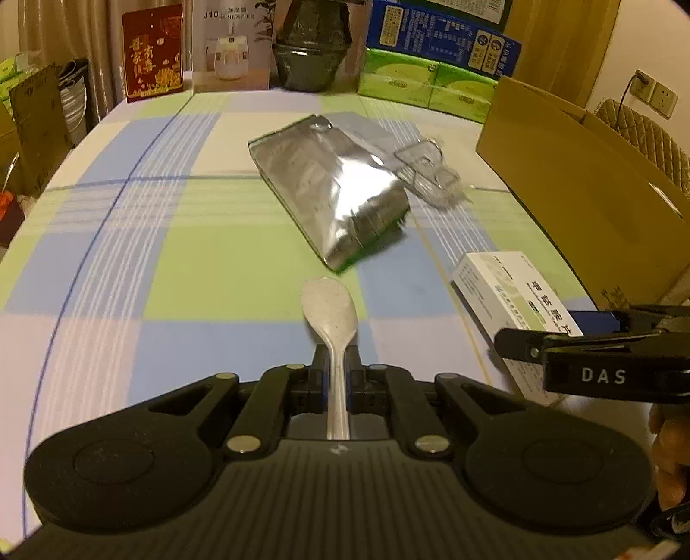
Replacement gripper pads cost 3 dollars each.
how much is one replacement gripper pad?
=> One replacement gripper pad costs 3 dollars.
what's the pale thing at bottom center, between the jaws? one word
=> Spoon
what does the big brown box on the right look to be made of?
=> It looks like cardboard.
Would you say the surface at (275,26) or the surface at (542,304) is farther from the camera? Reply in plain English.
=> the surface at (275,26)
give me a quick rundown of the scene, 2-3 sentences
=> A table with a plaid cloth in green, blue and white, seen from above a black gripper holding a pale utensil. A shiny silver pouch and a clear plastic item lie in the middle, with a small white box and a big brown box on the right. Along the back are a red packet, a dark container and some green and blue packages.
